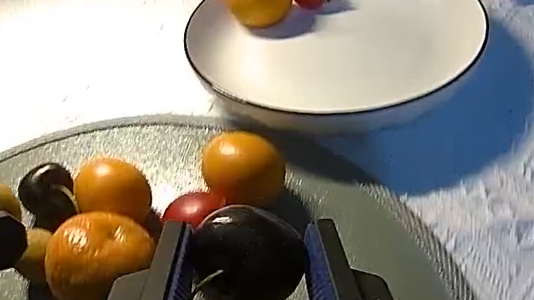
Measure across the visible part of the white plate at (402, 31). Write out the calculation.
Actual size ≈ 17.2 cm
Opposite edges: (186, 54), (487, 29)
Size in pixels = √((487 - 186)² + (54 - 29)²) = 302 px
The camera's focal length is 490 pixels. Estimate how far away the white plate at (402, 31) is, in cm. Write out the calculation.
Distance = focal length × actual size / size in pixels = 490 × 17.2 / 302 = 27.9 cm
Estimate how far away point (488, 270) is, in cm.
17.3
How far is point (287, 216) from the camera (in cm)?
20.8
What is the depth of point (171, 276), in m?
0.098
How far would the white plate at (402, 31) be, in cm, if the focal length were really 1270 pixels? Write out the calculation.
Distance = focal length × actual size / size in pixels = 1270 × 17.2 / 302 = 72.3 cm
